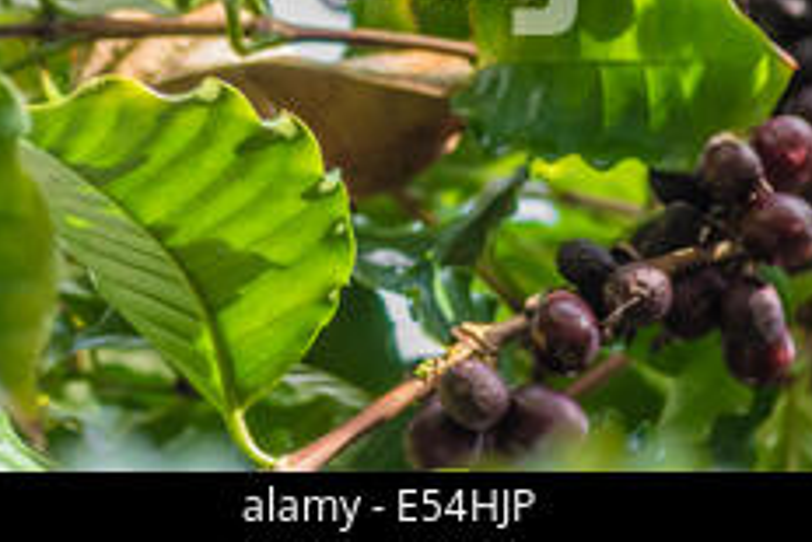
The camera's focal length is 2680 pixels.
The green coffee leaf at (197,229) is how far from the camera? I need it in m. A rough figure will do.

0.38

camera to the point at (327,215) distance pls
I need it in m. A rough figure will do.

0.38

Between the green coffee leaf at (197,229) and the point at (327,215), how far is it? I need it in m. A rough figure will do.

0.02

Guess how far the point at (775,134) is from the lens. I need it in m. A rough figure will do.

0.42

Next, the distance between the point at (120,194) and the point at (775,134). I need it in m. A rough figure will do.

0.11

